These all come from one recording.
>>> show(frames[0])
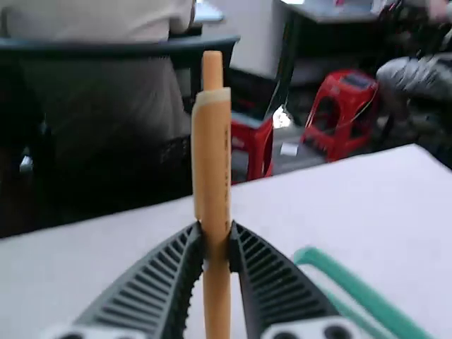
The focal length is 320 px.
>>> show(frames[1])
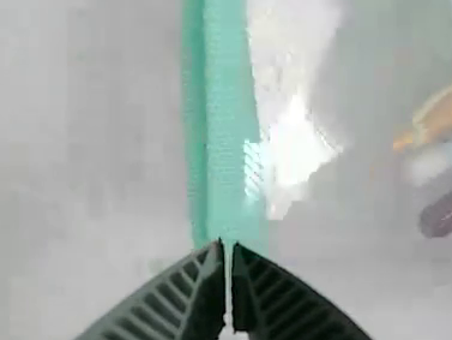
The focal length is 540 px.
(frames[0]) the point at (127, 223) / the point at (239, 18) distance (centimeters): 206.8
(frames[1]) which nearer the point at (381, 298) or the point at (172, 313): point at (172, 313)
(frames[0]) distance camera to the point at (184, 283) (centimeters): 9.8
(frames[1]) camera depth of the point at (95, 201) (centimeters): 26.4
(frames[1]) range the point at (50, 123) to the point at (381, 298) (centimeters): 17.7
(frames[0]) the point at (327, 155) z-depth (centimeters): 204.2
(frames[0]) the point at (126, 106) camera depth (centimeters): 71.4
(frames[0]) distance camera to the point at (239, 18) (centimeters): 223.2
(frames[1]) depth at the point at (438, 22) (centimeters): 21.0
